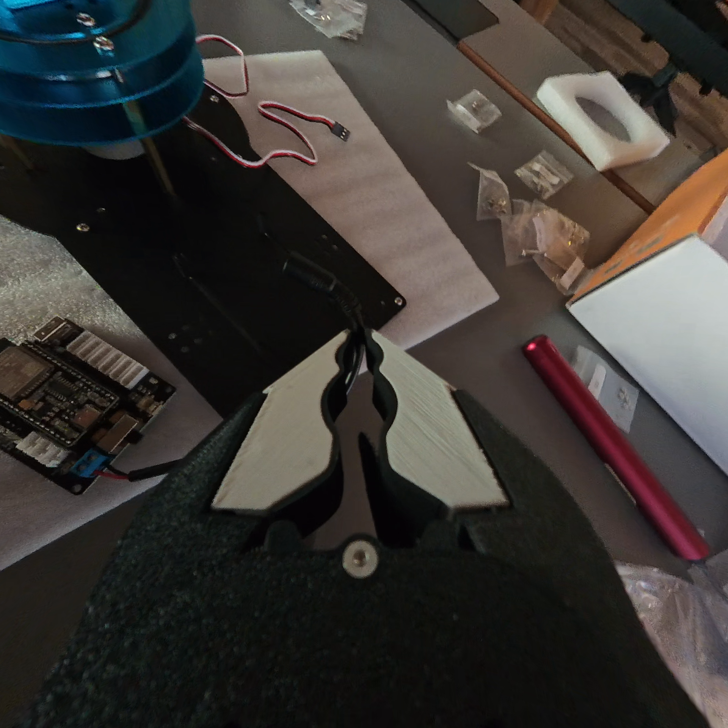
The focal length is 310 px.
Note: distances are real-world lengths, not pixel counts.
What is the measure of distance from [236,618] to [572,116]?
47.7cm

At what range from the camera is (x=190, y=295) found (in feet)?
0.567

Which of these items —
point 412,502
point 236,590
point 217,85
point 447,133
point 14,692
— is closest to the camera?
point 236,590

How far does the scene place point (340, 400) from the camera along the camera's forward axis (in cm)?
10.7

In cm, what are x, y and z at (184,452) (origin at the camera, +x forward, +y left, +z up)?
(15.5, 9.1, -4.5)

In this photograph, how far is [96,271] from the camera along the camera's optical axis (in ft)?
0.542

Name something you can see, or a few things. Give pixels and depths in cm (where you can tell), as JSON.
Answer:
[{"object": "blue round turntable assembly", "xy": [90, 79], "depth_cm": 12.3}, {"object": "thin red rod", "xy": [610, 445], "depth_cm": 20.1}, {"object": "orange-white box", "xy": [661, 315], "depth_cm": 20.3}, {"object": "black base plate", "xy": [197, 256], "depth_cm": 18.1}, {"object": "white foam block", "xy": [603, 118]}, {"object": "black circuit board", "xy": [67, 405], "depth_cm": 13.6}]

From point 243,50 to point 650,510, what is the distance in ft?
1.536

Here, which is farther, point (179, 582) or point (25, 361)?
point (25, 361)

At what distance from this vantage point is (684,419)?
23.0cm

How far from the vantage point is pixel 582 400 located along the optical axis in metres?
0.205

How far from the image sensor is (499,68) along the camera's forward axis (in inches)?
13.70

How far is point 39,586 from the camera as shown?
0.427ft

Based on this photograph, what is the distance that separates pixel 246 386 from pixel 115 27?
6.49 inches

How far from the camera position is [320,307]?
0.189 meters

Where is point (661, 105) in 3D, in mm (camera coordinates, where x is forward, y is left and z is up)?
(1637, -1594, 1383)

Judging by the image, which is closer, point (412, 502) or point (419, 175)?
point (412, 502)
